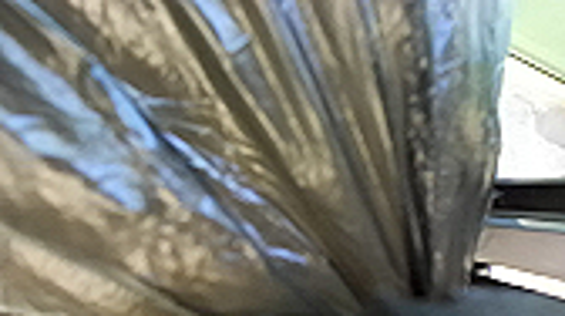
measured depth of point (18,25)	3.8 inches.
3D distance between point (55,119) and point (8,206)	1.7 inches.
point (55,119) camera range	3.9 inches.
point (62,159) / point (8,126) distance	1.0 inches.
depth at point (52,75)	3.9 inches.
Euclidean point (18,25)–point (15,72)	0.6 inches.
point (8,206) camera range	4.5 inches.
